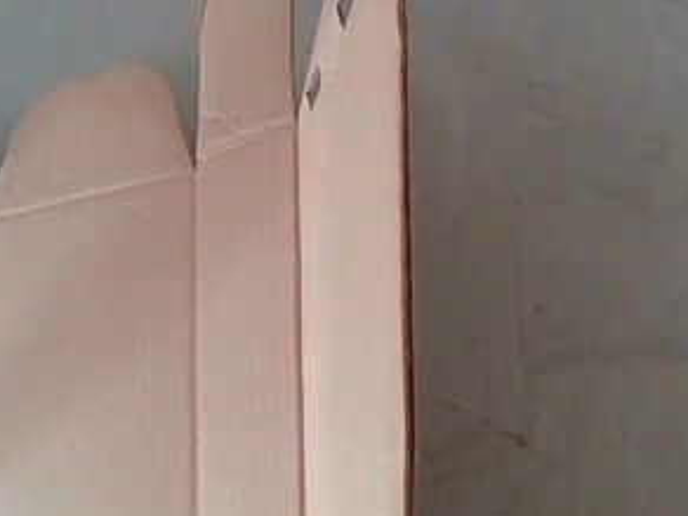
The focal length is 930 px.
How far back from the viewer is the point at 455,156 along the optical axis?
0.789ft

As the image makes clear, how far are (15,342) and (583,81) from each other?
7.47 inches

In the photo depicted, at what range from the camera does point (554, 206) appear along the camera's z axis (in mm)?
223

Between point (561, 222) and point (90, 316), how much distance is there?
0.470 ft

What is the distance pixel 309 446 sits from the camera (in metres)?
0.224

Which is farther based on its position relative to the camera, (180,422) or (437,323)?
(180,422)

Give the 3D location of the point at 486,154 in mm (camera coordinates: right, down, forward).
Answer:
(37, -27, 236)

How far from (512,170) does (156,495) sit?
129 mm

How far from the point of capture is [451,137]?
0.242 m

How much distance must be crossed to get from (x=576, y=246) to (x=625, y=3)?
6.3cm

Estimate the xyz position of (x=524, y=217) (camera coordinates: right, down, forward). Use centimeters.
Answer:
(4.5, -1.0, 22.7)

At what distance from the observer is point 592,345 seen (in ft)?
0.692

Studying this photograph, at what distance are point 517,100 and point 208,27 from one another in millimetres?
111

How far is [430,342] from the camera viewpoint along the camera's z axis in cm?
23.2

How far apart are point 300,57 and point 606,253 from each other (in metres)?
0.107

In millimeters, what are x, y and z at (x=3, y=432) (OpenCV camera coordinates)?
(-104, 54, 290)

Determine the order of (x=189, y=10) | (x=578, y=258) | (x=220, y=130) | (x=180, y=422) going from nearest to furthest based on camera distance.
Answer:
(x=578, y=258), (x=180, y=422), (x=220, y=130), (x=189, y=10)

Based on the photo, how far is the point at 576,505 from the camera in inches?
8.06

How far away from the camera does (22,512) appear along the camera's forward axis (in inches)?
10.98

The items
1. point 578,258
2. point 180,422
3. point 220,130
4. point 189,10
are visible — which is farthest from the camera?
point 189,10

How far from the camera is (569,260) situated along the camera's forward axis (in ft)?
0.717
